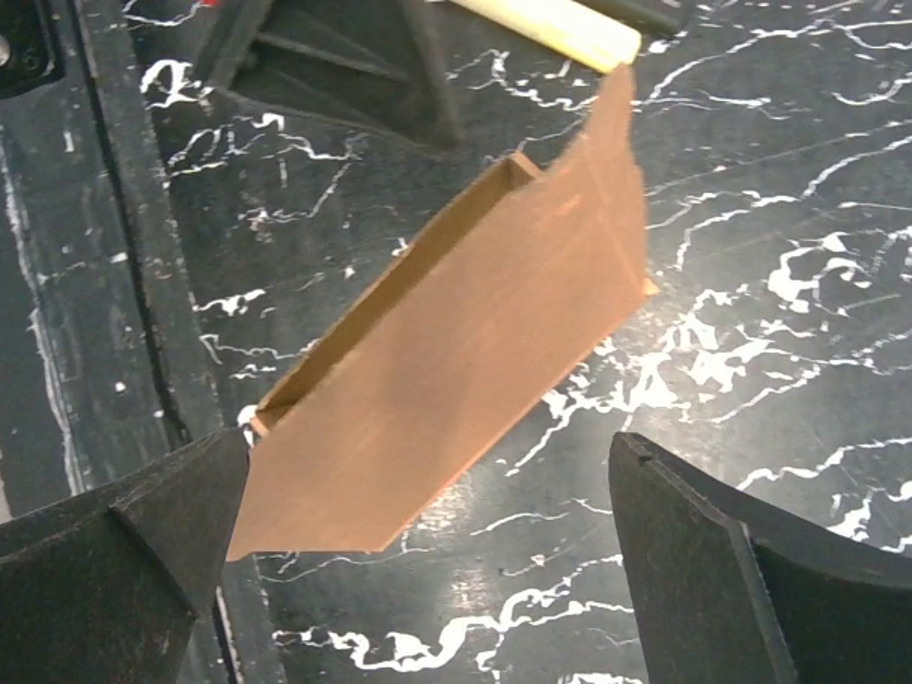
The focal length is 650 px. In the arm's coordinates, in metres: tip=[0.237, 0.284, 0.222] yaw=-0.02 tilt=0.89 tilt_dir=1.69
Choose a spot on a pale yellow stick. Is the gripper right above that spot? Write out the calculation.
Pale yellow stick: pixel (590, 45)
Going straight down, the gripper lands at: (502, 401)
Offset right in the image ≈ 0.046 m
Offset up in the image ≈ 0.176 m
Image right, in the arm's axes = (cos(yaw), sin(yaw)) = (cos(-0.02), sin(-0.02)) = (1.000, -0.020)
Image up, in the arm's axes = (-sin(yaw), cos(yaw)) = (0.020, 1.000)
Move = offset right × image right + offset up × image up = 0.046 × (1.000, -0.020) + 0.176 × (0.020, 1.000) = (0.050, 0.175) m
New position = tip + move = (0.237, 0.284) + (0.050, 0.175) = (0.287, 0.459) m
Length of the move = √(0.050² + 0.175²) = 0.182 m
Lined up (within 0.02 m)? 0.182 ≥ 0.02, so no
